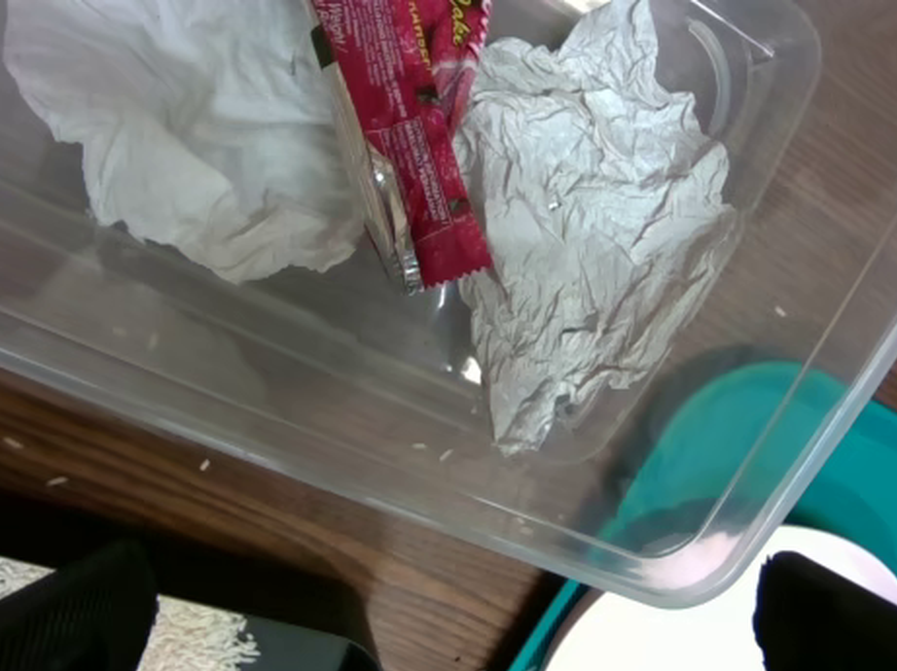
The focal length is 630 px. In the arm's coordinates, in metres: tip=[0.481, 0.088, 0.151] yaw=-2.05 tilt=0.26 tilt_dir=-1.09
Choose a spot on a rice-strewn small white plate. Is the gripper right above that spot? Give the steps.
Rice-strewn small white plate: pixel (635, 652)
Where the gripper would land: (395, 344)
Offset right in the picture ≈ 0.108 m
Offset up in the picture ≈ -0.147 m
Picture right, in the arm's axes = (cos(yaw), sin(yaw)) = (cos(-2.05), sin(-2.05)) = (-0.461, -0.887)
Picture up, in the arm's axes = (-sin(yaw), cos(yaw)) = (0.887, -0.461)
Move = offset right × picture right + offset up × picture up = 0.108 × (-0.461, -0.887) + (-0.147) × (0.887, -0.461) = (-0.180, -0.028) m
Target = tip + move = (0.481, 0.088) + (-0.180, -0.028) = (0.301, 0.060) m
Distance to move = √((-0.180)² + (-0.028)²) = 0.182 m
Lined up (within 0.02 m)? 0.182 ≥ 0.02, so no
